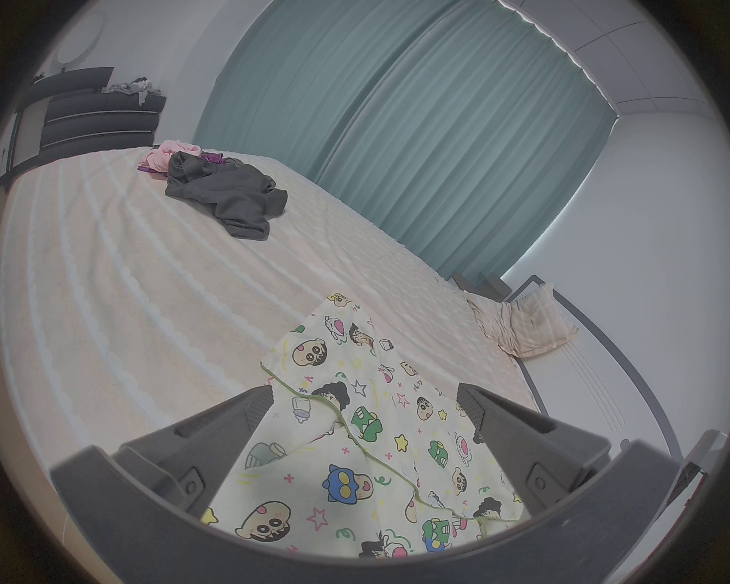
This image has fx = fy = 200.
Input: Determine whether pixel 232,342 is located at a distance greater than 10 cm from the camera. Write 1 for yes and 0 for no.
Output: 1
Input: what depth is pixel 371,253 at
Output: 74.8 cm.
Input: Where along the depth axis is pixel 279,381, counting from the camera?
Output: 21.4 cm.
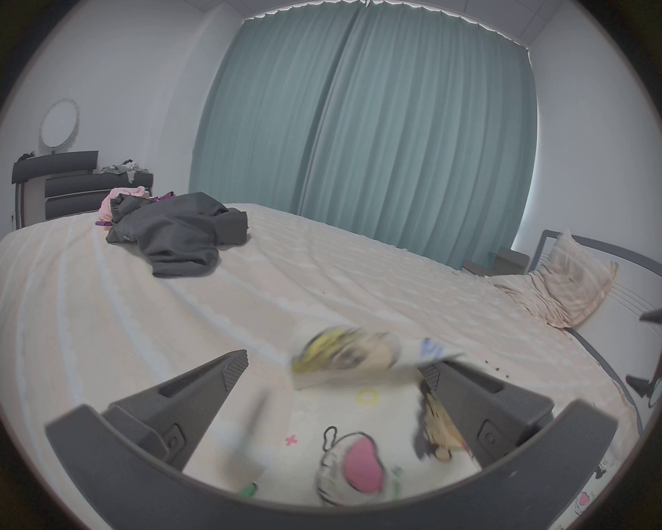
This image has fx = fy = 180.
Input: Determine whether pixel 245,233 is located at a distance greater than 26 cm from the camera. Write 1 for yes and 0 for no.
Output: 1
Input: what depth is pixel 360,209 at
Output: 126.5 cm.
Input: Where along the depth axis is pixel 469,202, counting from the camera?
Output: 105.0 cm.
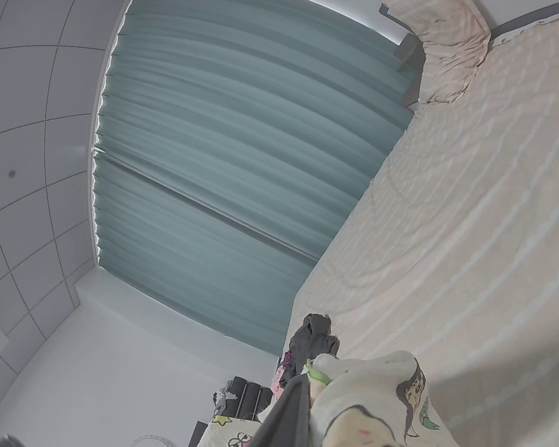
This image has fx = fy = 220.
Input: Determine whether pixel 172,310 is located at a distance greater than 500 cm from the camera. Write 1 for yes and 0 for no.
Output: 0
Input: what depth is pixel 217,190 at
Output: 184.6 cm.
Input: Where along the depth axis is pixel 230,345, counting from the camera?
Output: 247.8 cm.
